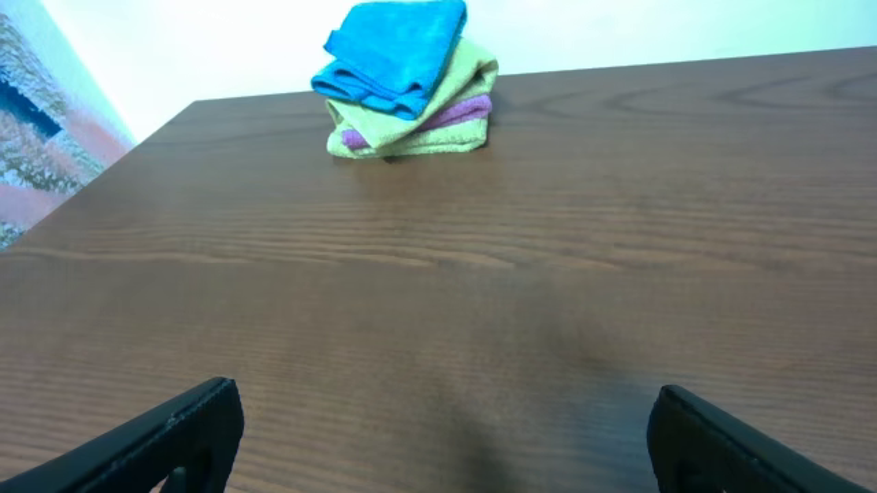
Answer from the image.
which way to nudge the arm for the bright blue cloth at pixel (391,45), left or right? left
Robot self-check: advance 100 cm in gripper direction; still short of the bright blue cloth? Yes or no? no
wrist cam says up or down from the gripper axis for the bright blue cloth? up
